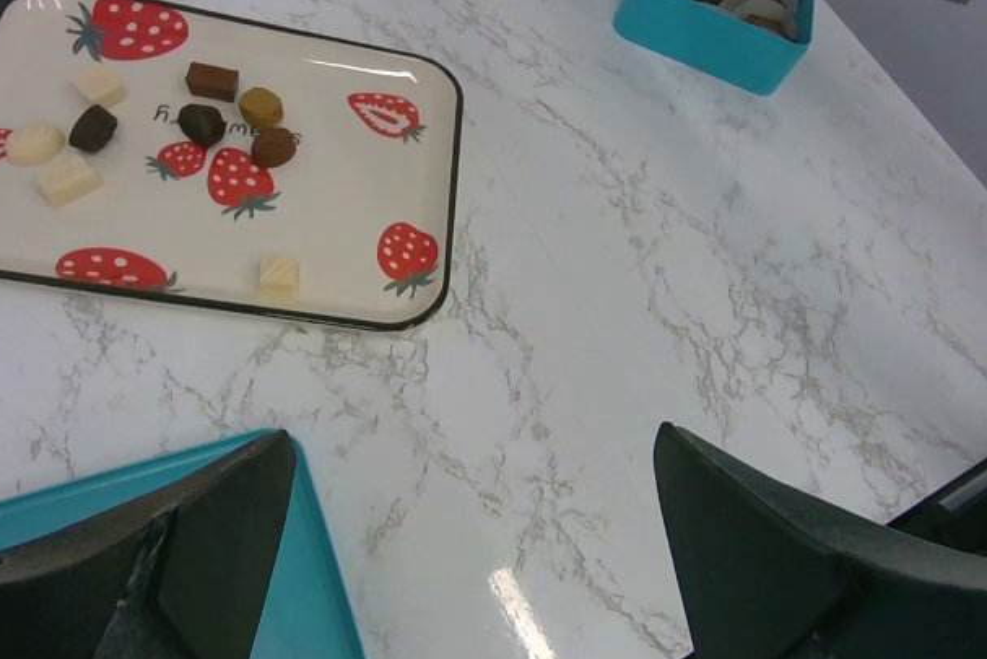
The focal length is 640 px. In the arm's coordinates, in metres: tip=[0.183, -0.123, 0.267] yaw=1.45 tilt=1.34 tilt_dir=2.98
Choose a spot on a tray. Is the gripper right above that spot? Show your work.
Tray: pixel (373, 111)
Spot straight below the gripper: (384, 587)
Error right in the image ≈ -0.034 m
Error up in the image ≈ 0.367 m
Image right, in the arm's axes = (cos(yaw), sin(yaw)) = (cos(1.45), sin(1.45)) = (0.121, 0.993)
Image up, in the arm's axes = (-sin(yaw), cos(yaw)) = (-0.993, 0.121)
Move = error right · image right + error up · image up = -0.034 · (0.121, 0.993) + 0.367 · (-0.993, 0.121) = (-0.369, 0.011) m
Goal = tip + move = (0.183, -0.123) + (-0.369, 0.011) = (-0.186, -0.112) m
Length of the move = √((-0.369)² + 0.011²) = 0.369 m
Lined up (within 0.02 m)? 0.369 ≥ 0.02, so no
